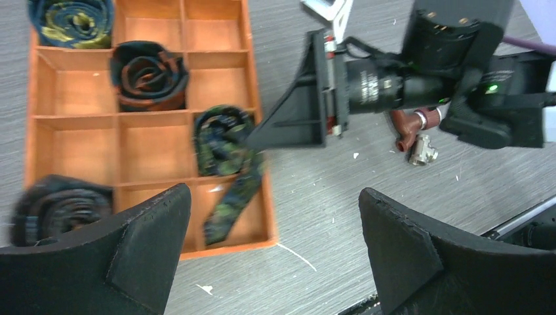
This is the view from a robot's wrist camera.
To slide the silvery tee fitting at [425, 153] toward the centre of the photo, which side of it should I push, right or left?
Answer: right
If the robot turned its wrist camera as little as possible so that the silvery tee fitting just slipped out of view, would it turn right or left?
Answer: left
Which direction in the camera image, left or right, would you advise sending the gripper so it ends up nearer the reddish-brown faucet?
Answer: right
